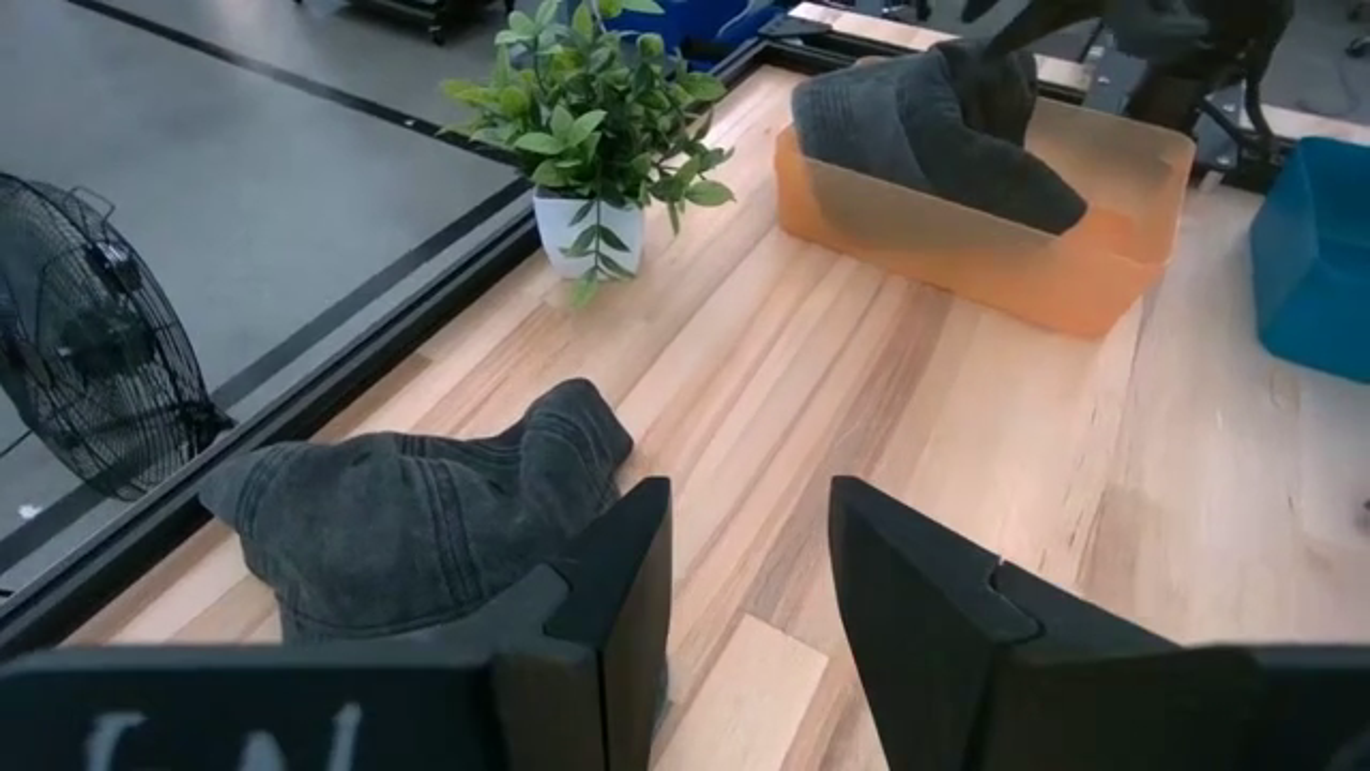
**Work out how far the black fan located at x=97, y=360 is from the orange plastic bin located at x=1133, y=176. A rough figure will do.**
approx. 149 cm

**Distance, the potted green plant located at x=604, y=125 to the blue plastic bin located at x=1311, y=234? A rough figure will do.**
approx. 42 cm

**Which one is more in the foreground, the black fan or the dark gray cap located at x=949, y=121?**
the dark gray cap

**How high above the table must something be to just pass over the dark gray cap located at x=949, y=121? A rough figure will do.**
approx. 12 cm

